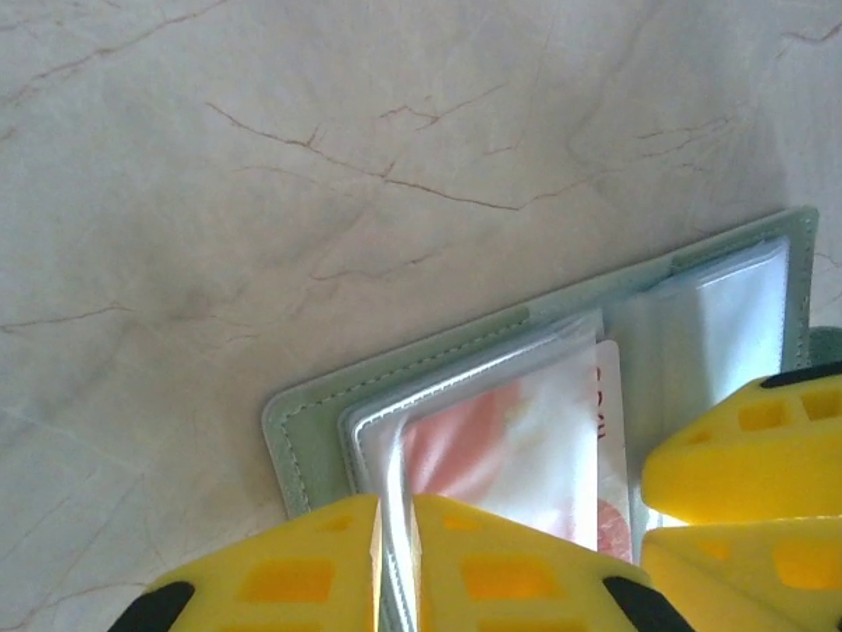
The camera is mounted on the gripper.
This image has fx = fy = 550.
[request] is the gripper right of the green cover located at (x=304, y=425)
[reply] yes
